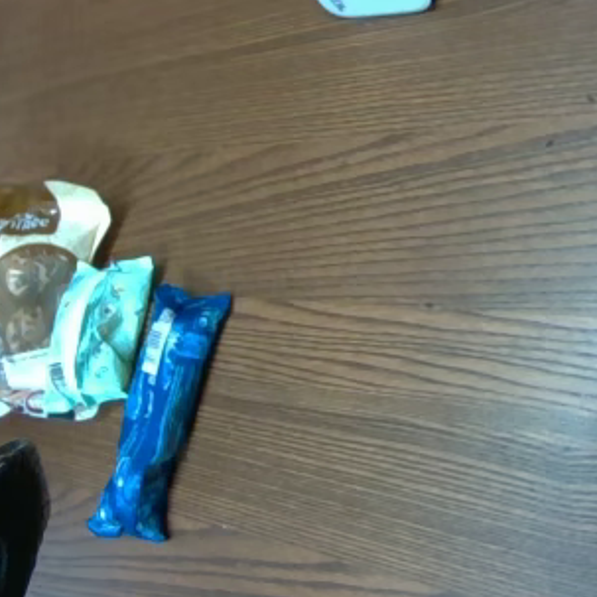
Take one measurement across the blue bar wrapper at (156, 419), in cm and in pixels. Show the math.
Real size: about 17.0 cm
Edge pixels: (127, 530), (190, 298)
Apparent size = sqrt((190 - 127)^2 + (530 - 298)^2) = 240 px
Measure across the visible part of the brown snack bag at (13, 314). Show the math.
Real size: about 16.5 cm
Edge pixels: (3, 187), (20, 390)
Apparent size = sqrt((20 - 3)^2 + (390 - 187)^2) = 204 px
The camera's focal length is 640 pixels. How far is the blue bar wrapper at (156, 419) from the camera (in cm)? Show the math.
Depth = focal length * real size / apparent size = 640 * 17.0 / 240 = 45.3 cm
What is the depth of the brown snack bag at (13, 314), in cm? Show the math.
Depth = focal length * real size / apparent size = 640 * 16.5 / 204 = 51.8 cm
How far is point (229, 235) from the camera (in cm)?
50.0
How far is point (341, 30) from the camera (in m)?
0.486
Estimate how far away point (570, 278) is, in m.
0.370
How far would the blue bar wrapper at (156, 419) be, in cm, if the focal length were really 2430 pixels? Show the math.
Depth = focal length * real size / apparent size = 2430 * 17.0 / 240 = 172.1 cm
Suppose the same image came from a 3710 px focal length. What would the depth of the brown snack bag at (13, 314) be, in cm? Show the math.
Depth = focal length * real size / apparent size = 3710 * 16.5 / 204 = 300.1 cm
